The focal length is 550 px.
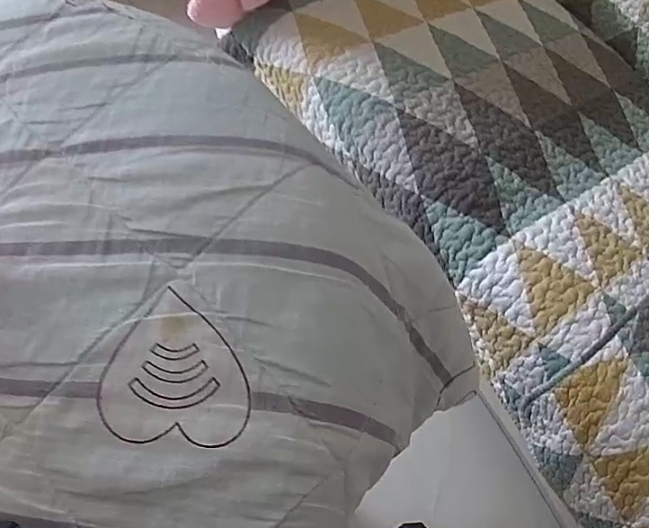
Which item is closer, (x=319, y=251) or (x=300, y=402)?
(x=300, y=402)

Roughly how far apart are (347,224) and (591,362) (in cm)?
44.5

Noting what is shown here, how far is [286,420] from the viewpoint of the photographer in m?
0.211

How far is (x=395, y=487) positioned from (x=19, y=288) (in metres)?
0.791

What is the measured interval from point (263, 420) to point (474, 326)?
1.658ft

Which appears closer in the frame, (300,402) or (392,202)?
(300,402)

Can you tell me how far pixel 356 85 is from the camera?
73.8cm

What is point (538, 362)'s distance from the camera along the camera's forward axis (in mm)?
614

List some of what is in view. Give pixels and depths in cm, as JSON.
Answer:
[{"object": "triangle-patterned quilt", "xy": [620, 203], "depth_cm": 68.9}]

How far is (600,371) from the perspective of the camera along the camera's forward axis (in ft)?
1.867

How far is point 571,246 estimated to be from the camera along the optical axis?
647 millimetres

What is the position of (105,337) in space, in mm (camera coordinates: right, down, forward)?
(-93, 30, 222)

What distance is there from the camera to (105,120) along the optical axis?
0.278 meters

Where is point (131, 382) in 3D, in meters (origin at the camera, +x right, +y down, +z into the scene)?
(-0.079, 0.048, 0.214)

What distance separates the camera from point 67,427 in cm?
20.4

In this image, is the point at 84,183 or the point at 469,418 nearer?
the point at 84,183

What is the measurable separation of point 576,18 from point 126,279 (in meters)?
0.970

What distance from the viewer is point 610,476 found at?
555 millimetres
